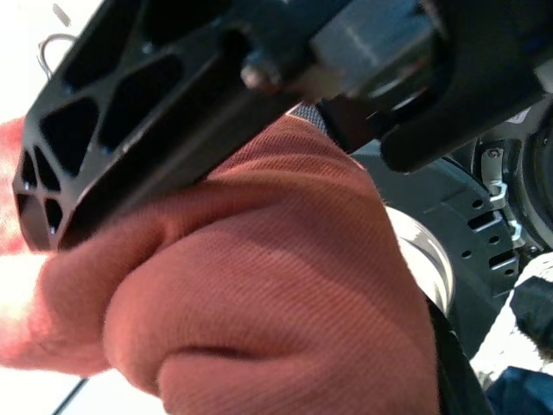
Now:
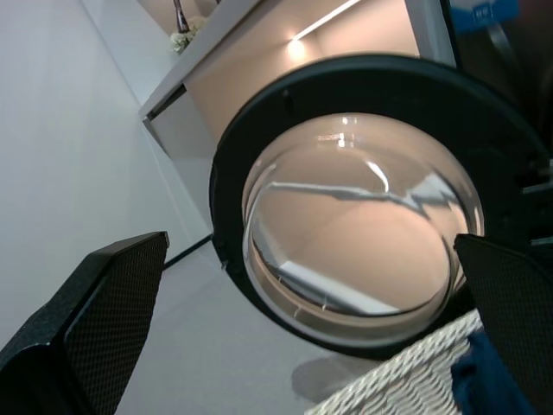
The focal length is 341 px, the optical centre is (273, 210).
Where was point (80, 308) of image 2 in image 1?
on the gripper
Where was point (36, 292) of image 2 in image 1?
out of view
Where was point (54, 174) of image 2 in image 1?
out of view
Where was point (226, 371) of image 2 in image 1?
out of view
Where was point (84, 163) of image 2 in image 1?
out of view
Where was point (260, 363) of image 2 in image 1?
out of view
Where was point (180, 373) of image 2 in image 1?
out of view
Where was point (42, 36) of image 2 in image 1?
out of view
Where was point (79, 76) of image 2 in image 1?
out of view
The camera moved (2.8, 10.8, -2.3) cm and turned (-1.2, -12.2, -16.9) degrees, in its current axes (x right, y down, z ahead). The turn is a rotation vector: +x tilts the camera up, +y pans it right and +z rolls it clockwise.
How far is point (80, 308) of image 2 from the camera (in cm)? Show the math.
In image 1: it moves with the camera, so can't triangulate
Depth ≈ 6.9 cm
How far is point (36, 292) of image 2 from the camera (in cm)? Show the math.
In image 1: out of view, so can't triangulate
Depth ≈ 144.8 cm
